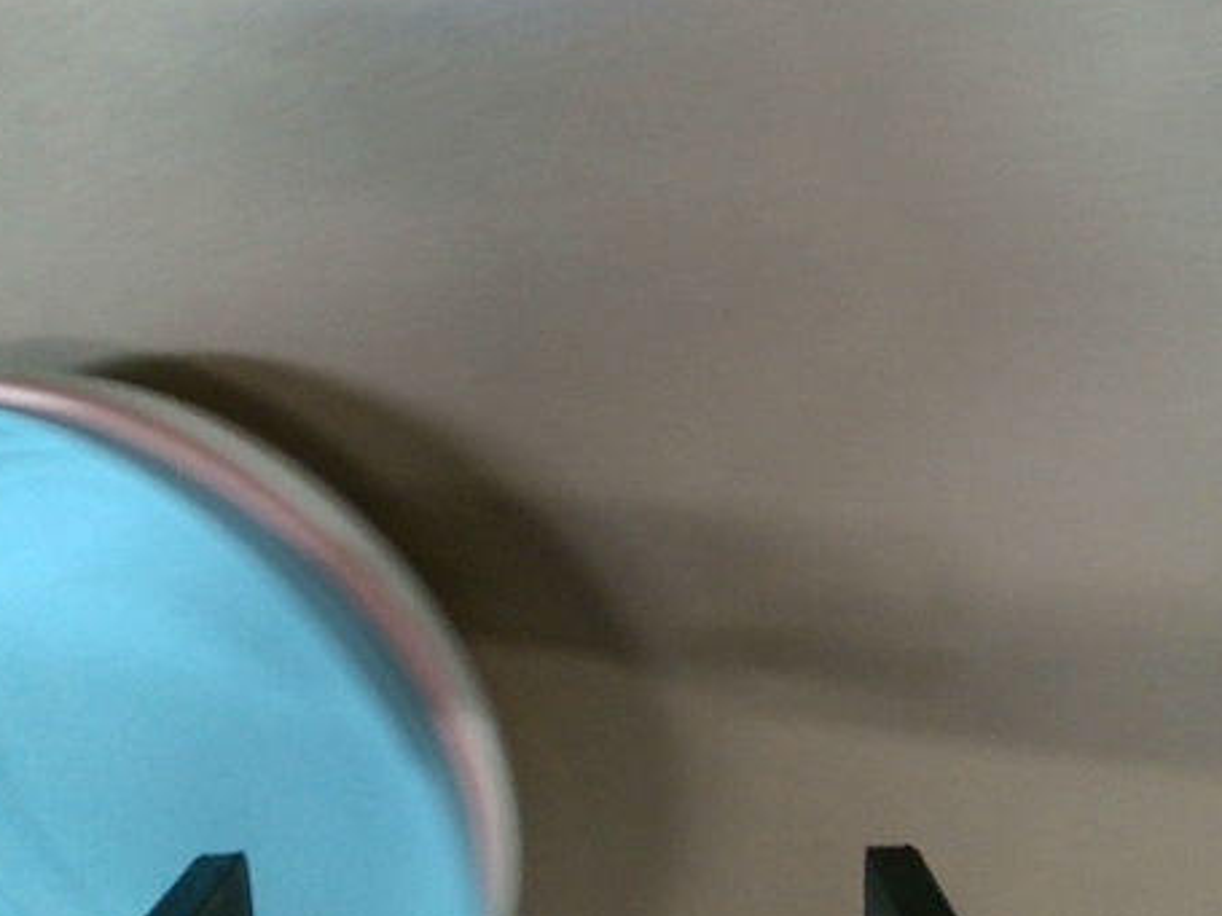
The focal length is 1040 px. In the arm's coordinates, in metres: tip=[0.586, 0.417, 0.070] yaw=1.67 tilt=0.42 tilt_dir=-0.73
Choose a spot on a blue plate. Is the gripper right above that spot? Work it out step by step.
Blue plate: at (55, 680)
Going straight down, the gripper lands at: (681, 639)
Gap right in the image ≈ -0.161 m
Gap up in the image ≈ -0.028 m
Image right, in the arm's axes = (cos(yaw), sin(yaw)) = (cos(1.67), sin(1.67)) = (-0.099, 0.995)
Image up, in the arm's axes = (-sin(yaw), cos(yaw)) = (-0.995, -0.099)
Move = gap right · image right + gap up · image up = -0.161 · (-0.099, 0.995) + (-0.028) · (-0.995, -0.099) = (0.044, -0.157) m
New position = tip + move = (0.586, 0.417) + (0.044, -0.157) = (0.630, 0.260) m
Distance to move = √(0.044² + (-0.157)²) = 0.163 m
Lined up (within 0.02 m)? 0.163 ≥ 0.02, so no
